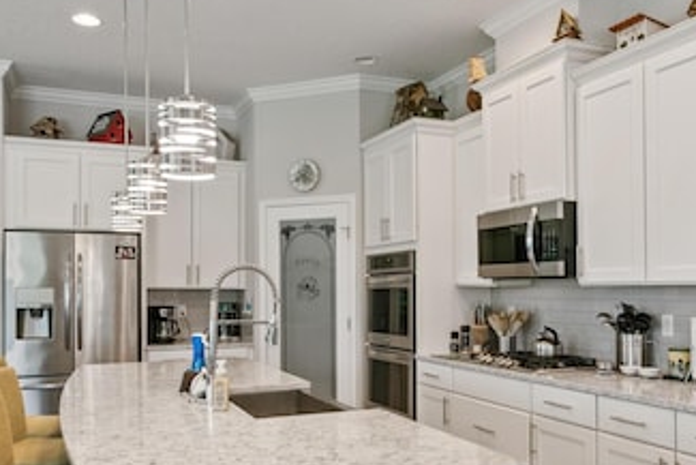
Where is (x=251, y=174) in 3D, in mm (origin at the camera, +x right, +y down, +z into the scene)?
(-803, -469, 5864)

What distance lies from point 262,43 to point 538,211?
2.22 meters

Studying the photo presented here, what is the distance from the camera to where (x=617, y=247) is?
337cm

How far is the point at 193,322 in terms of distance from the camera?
19.8ft

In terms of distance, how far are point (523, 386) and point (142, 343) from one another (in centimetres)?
311

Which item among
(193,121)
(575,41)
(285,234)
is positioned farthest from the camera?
(285,234)

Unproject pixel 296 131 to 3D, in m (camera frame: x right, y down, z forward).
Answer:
(-0.41, -0.80, 5.71)

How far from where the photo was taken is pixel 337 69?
17.5 ft

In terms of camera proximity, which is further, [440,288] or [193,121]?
[440,288]

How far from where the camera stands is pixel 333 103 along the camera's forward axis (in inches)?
222

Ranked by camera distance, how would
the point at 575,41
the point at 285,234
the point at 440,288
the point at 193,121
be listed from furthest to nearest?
1. the point at 285,234
2. the point at 440,288
3. the point at 575,41
4. the point at 193,121

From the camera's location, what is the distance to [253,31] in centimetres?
458

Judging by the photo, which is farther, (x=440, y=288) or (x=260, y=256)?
(x=260, y=256)

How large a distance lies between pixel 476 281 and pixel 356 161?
149cm

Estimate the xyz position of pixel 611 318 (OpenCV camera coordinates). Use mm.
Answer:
(1395, 459, 3637)

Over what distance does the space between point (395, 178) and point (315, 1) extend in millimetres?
1402

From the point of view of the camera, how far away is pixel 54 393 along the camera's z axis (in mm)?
4964

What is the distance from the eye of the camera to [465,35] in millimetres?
4691

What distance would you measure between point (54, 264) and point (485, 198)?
10.2ft

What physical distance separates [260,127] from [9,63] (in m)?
1.86

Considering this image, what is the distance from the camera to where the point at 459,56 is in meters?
5.10

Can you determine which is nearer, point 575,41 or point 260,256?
point 575,41

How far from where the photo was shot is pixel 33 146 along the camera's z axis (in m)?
5.26
